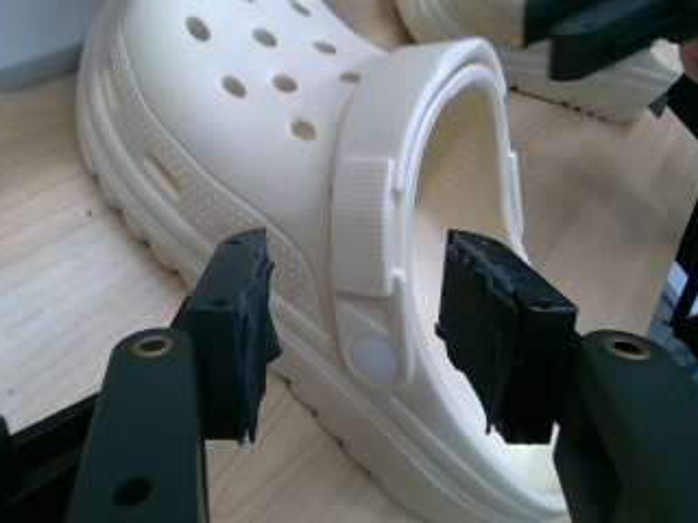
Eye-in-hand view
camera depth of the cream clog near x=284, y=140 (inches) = 5
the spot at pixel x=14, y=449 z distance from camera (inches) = 2
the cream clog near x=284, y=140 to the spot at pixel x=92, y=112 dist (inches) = 3
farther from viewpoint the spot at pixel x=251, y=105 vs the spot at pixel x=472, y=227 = spot at pixel x=472, y=227
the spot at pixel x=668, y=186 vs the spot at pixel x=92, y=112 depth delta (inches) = 10
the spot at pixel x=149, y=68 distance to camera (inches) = 6
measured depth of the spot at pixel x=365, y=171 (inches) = 5
